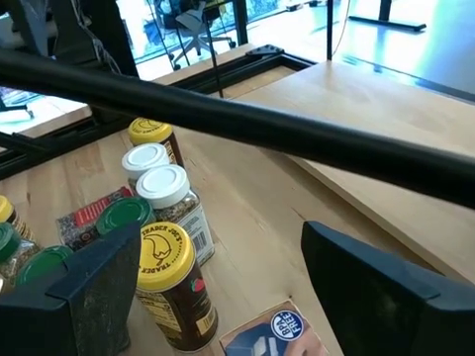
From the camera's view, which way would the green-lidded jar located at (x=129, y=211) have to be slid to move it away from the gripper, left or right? Left.
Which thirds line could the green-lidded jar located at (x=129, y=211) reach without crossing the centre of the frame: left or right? Left.
